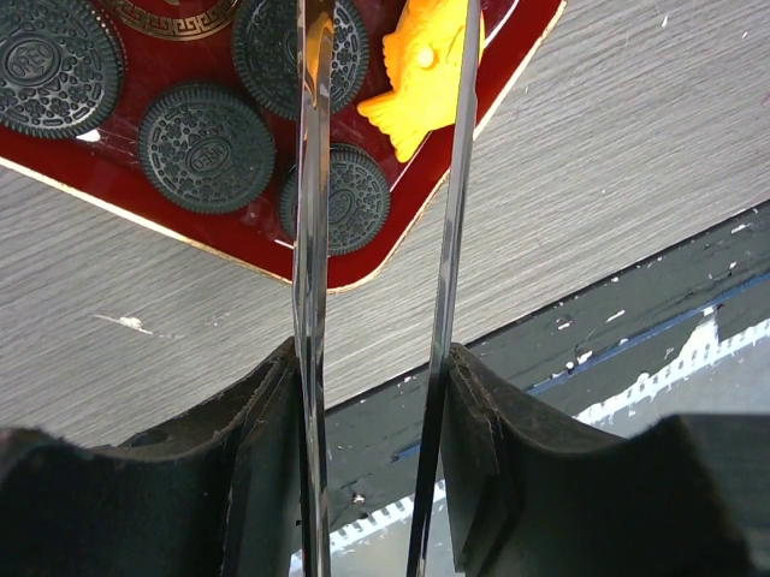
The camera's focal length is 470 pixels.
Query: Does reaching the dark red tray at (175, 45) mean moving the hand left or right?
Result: Easy: left.
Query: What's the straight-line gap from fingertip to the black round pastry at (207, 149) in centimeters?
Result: My estimate: 9.1 cm.
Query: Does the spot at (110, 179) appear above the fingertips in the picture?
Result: Yes.
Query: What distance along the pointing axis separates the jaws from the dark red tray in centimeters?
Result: 8.1 cm from the fingertips.
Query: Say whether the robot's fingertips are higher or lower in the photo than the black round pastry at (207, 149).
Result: The robot's fingertips are lower in the photo.
